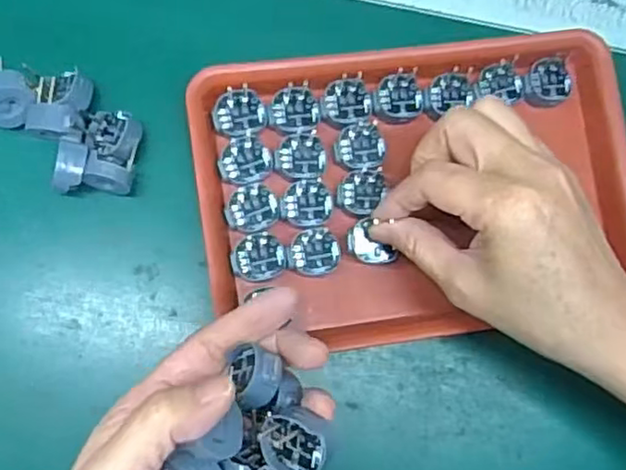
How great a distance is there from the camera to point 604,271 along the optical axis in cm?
28.9

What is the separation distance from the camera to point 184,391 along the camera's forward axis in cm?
23.5

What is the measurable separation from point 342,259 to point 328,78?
0.314 ft

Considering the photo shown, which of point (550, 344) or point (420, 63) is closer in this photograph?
point (550, 344)

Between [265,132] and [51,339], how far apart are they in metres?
0.158

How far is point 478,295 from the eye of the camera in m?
0.300

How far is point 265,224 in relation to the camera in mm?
349

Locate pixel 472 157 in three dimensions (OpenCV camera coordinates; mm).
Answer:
(73, -35, 306)

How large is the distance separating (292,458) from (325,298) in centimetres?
10.7

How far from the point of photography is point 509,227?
0.918ft

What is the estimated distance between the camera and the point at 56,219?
348 millimetres

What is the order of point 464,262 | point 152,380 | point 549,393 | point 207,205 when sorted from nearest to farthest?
point 152,380
point 464,262
point 207,205
point 549,393

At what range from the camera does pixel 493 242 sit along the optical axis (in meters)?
0.285

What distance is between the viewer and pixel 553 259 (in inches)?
10.96

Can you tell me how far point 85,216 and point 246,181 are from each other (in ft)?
0.294

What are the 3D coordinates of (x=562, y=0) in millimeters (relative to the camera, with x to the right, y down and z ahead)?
(150, -141, 409)

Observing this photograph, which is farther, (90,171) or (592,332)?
(90,171)

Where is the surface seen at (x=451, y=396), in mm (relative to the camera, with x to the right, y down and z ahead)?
(77, 90, 363)

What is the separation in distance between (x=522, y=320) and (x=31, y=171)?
0.263 metres

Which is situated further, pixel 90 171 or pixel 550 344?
pixel 90 171

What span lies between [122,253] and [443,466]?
211 mm

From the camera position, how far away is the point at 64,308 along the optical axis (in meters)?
0.339

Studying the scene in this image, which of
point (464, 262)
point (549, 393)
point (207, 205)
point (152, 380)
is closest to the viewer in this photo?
point (152, 380)
